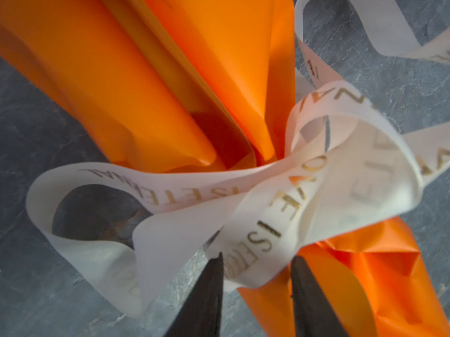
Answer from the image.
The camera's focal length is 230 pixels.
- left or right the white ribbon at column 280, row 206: Right
